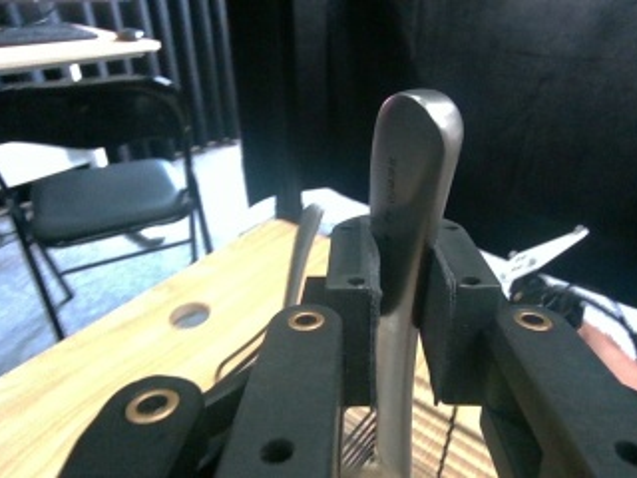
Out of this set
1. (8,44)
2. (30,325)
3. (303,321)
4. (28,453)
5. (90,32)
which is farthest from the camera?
(90,32)

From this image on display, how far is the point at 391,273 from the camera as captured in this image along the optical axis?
95 mm

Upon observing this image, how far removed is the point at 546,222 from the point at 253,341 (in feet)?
3.43

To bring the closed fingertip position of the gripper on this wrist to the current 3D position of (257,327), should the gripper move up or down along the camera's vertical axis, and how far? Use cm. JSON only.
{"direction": "down", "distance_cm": 10.1}

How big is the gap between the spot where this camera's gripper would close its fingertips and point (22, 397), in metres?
0.50

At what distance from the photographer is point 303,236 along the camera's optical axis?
0.35 m

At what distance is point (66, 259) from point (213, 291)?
1.34 m

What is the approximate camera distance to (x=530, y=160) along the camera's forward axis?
3.898ft

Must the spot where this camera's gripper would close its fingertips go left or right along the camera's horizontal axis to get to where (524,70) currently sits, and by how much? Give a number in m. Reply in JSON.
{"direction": "right", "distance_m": 0.534}

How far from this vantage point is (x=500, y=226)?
1.33 m

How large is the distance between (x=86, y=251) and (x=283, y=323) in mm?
1863

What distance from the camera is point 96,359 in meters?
0.50

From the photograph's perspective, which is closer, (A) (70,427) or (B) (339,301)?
(B) (339,301)

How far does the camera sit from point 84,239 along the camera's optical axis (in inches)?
43.66

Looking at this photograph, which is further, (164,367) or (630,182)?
(630,182)

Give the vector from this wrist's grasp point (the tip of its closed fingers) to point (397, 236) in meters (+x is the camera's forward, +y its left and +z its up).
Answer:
(-0.021, 0.002, 0.008)

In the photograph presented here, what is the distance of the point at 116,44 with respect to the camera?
1578mm

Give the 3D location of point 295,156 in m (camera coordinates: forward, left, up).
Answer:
(1.619, 0.081, 0.307)

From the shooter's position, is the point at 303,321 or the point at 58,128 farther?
the point at 58,128

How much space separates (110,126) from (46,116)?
0.12 meters

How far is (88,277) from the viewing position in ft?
5.24

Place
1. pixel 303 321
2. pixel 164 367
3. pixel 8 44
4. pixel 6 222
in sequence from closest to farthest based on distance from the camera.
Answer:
pixel 303 321 → pixel 164 367 → pixel 8 44 → pixel 6 222

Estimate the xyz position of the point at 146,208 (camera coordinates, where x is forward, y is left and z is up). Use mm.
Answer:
(1155, 441, 80)

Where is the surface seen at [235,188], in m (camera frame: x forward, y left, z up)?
(2.212, 0.408, 0.255)

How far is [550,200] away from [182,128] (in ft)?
3.31

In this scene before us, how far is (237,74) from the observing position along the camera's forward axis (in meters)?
1.45

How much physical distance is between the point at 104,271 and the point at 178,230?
344mm
